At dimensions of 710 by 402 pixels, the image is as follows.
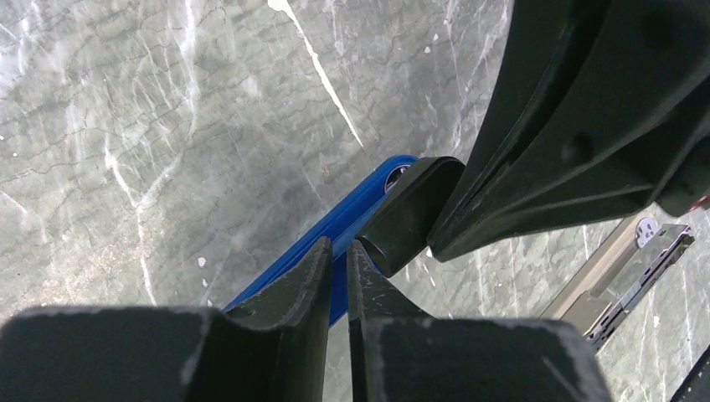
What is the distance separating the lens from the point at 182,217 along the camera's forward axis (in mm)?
166

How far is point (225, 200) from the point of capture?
0.173 m

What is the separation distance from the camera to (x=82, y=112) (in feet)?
0.495

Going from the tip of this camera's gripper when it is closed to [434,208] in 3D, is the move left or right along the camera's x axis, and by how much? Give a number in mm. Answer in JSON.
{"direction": "right", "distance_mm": 40}

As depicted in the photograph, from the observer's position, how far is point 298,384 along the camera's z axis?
0.213 feet

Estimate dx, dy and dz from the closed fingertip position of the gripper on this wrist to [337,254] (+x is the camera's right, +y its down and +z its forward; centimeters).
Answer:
(-0.1, 0.3, 0.0)

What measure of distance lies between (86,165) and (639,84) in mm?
189

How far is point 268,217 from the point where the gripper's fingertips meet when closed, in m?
0.050

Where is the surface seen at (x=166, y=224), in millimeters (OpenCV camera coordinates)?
(-85, 10, 163)

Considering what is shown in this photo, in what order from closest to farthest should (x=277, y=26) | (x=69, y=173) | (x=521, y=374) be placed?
1. (x=521, y=374)
2. (x=69, y=173)
3. (x=277, y=26)

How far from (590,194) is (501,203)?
0.030m

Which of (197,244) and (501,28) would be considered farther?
(501,28)

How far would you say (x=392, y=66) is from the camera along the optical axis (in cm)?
20.9

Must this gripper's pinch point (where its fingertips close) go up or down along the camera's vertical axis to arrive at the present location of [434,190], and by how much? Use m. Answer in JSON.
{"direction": "up", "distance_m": 0.023}

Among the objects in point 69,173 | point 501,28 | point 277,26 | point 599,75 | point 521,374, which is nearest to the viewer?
point 521,374

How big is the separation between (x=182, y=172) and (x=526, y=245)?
0.722ft

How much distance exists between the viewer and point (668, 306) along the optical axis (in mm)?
318

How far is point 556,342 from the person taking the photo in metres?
0.033

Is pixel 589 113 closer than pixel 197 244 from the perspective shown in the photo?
Yes

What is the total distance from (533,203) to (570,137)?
0.035 metres

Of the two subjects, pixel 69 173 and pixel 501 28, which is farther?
pixel 501 28

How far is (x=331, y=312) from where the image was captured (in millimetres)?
144

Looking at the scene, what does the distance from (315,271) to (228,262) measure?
0.281ft

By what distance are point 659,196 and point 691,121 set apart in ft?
0.167

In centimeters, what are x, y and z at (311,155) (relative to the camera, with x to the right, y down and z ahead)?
(-2.3, -2.5, 19.0)

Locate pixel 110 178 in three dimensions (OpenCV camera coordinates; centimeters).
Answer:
(-10.6, -1.1, 15.5)

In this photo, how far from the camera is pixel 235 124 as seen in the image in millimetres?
175
